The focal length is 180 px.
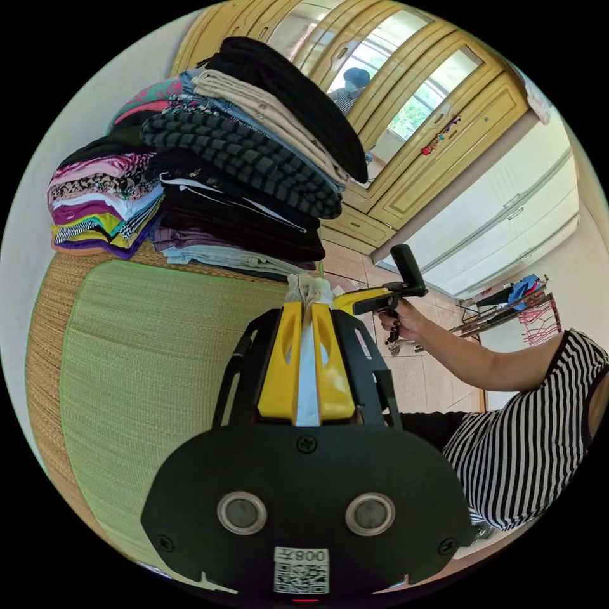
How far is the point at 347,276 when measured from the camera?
1489 millimetres

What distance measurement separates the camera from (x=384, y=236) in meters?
1.45

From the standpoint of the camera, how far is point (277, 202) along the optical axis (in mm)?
319

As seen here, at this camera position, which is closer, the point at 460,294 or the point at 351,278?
the point at 351,278

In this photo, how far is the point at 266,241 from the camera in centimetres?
39.8

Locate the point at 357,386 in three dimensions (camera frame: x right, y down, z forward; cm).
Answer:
(2.1, 3.2, 7.0)

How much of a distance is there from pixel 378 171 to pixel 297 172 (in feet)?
3.36

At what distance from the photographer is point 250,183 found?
268mm

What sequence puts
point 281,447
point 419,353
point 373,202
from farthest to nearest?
point 419,353, point 373,202, point 281,447

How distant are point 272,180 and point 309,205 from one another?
0.295ft

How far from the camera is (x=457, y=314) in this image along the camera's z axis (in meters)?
2.38

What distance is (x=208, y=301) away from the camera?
15.70 inches

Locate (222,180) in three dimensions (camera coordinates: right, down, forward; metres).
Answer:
(-0.159, -0.240, 0.256)

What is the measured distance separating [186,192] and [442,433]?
88.8 centimetres

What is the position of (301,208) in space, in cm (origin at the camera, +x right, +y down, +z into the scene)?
(-1.6, -20.7, 32.8)

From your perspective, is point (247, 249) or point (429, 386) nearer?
point (247, 249)

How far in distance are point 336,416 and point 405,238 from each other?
1670 mm

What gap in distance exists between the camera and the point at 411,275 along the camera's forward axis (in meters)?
0.29

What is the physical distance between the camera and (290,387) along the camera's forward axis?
7.1cm

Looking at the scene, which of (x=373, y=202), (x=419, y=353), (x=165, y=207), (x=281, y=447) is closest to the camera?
(x=281, y=447)

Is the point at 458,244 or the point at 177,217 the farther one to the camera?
the point at 458,244

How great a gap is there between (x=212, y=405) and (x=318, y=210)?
46.9 cm

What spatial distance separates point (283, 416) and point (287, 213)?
15.19 inches
